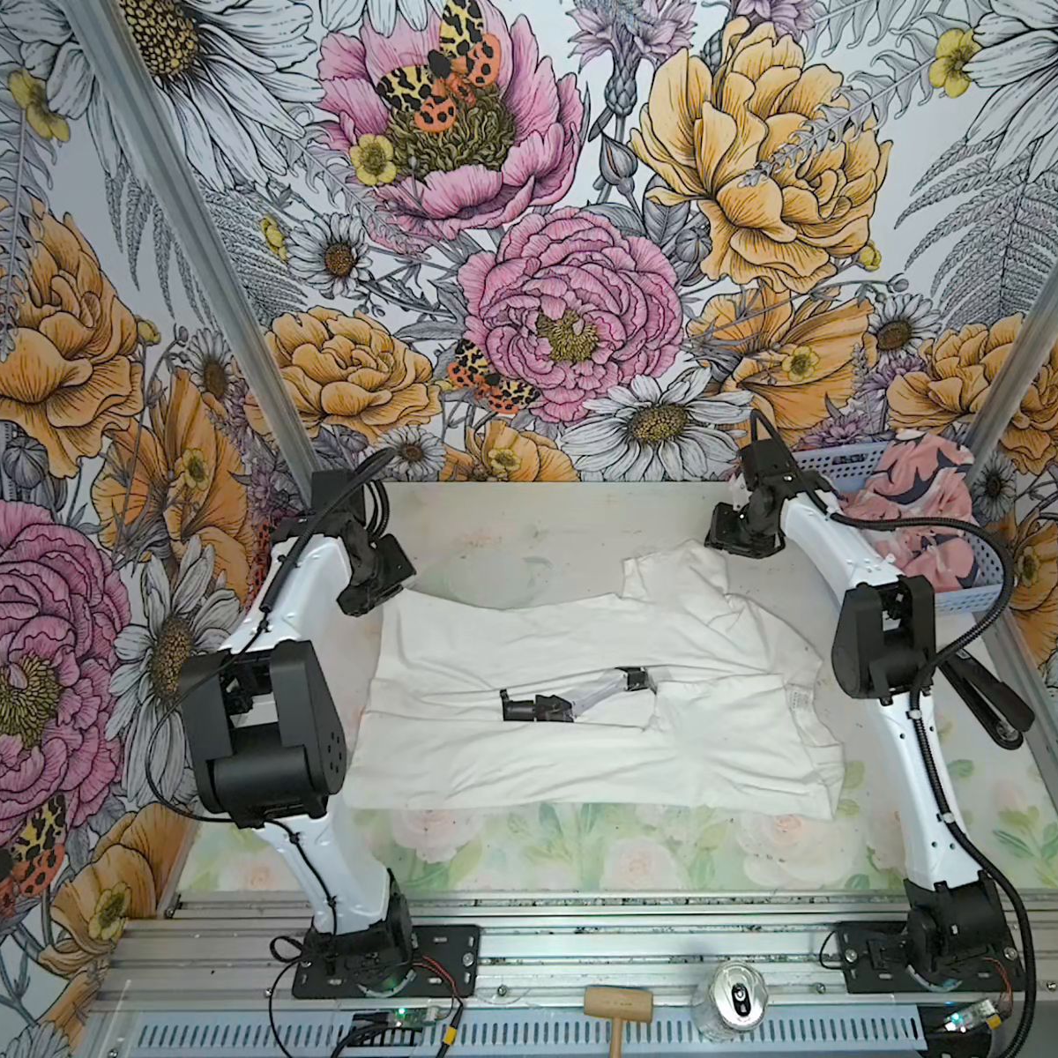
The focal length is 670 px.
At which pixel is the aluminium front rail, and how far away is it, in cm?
(196, 954), 78.1 cm
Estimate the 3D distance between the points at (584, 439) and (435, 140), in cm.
50.7
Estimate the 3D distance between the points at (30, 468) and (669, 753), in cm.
78.2
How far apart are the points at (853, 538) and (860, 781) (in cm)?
34.8
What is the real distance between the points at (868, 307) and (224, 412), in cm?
97.1
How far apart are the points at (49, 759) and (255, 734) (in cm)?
34.3
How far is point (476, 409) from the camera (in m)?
1.142
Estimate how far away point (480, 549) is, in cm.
115.3
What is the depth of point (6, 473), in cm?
62.7
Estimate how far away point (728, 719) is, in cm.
94.1
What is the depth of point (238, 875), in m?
0.815
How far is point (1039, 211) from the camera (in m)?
0.903
